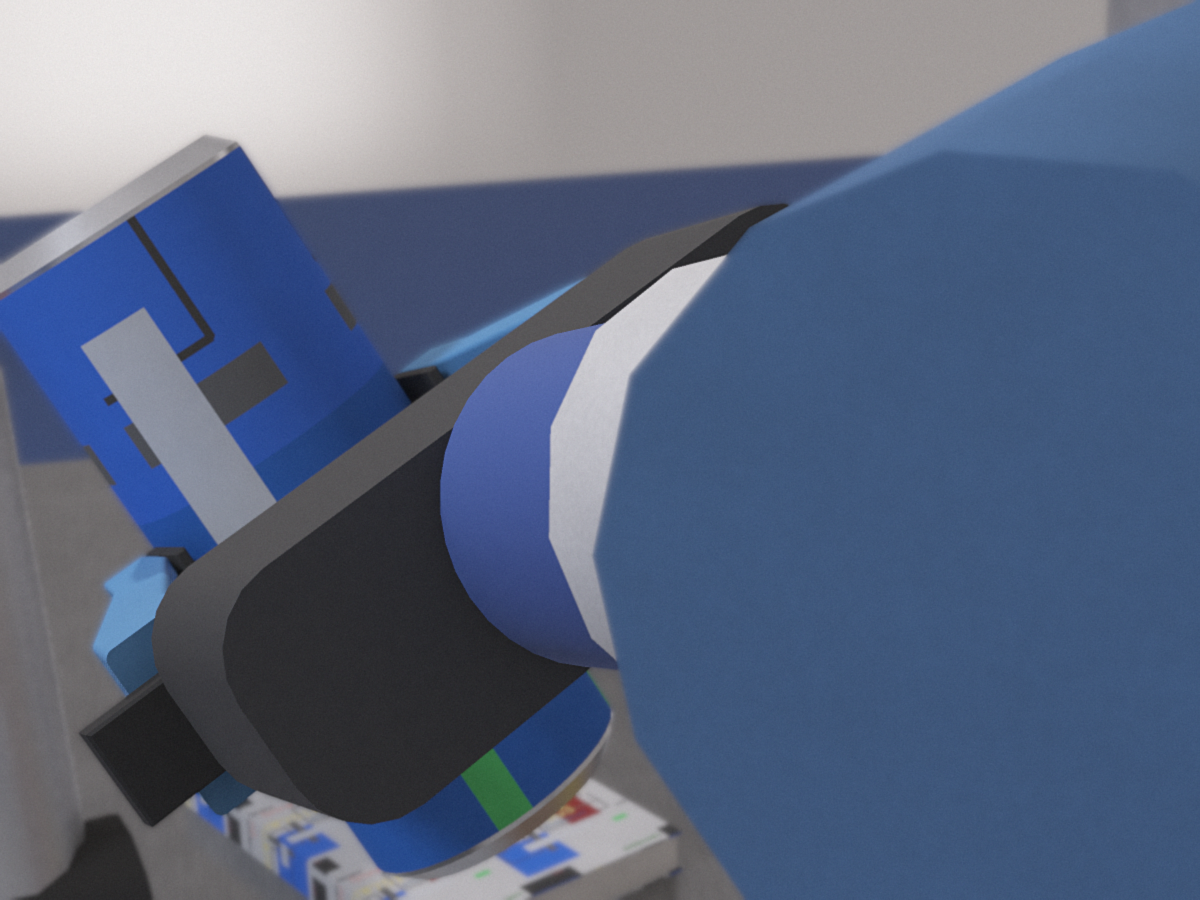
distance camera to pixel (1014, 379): 5.9in
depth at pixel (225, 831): 40.7in
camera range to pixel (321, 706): 10.9in
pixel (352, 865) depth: 38.0in
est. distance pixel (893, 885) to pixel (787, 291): 1.8in
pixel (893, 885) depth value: 6.6in
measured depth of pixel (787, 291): 6.2in
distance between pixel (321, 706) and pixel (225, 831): 30.9in
